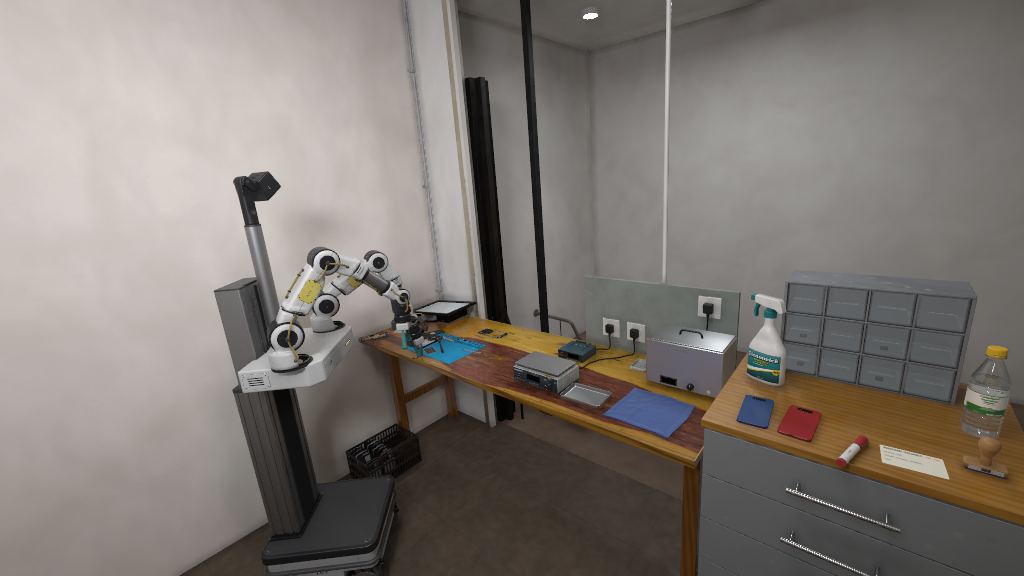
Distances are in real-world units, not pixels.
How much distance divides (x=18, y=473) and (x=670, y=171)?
4.032 metres

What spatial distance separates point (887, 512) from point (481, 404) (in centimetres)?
213.9

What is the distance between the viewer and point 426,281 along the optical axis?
2.654 m

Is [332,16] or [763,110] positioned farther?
[763,110]

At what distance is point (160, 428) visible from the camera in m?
1.711

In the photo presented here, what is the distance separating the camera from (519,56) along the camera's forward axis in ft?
10.092

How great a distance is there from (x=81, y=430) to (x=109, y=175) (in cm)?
94.3

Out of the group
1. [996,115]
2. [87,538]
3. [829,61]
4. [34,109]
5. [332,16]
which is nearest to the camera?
[34,109]

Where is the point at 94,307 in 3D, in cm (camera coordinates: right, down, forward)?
(-152.8, 7.1, 152.5)

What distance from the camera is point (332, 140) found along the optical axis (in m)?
2.109

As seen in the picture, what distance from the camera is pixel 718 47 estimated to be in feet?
10.138

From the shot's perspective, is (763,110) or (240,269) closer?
(240,269)

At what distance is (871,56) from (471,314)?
9.676ft

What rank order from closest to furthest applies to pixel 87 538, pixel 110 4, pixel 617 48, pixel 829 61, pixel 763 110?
pixel 110 4
pixel 87 538
pixel 829 61
pixel 763 110
pixel 617 48

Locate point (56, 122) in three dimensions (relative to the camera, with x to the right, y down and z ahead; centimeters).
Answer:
(-153.8, -55.9, 140.7)

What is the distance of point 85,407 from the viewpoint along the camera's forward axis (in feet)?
5.041

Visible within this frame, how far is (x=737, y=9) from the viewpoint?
2.960m

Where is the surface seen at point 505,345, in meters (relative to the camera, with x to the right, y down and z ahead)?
(-0.032, 0.286, 2.071)

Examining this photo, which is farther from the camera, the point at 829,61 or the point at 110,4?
the point at 829,61

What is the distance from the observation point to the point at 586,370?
5.718 ft

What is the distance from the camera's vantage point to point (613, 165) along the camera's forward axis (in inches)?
151.48

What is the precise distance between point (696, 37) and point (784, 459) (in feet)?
10.671

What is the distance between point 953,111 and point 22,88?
14.078ft
